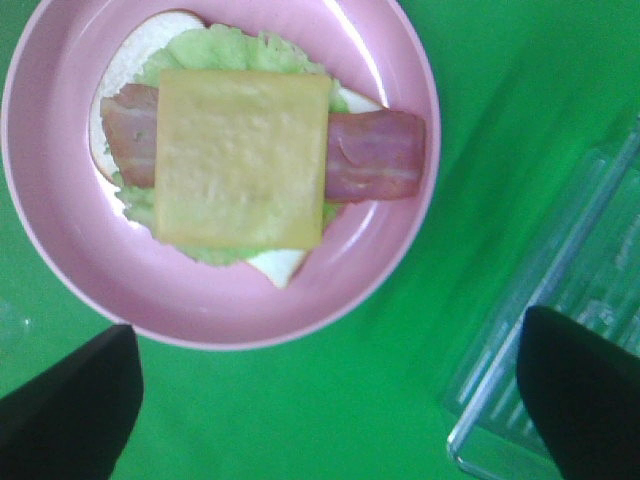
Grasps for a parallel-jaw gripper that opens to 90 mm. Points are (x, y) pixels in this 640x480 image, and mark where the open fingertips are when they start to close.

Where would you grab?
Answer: [[537, 220], [567, 266]]

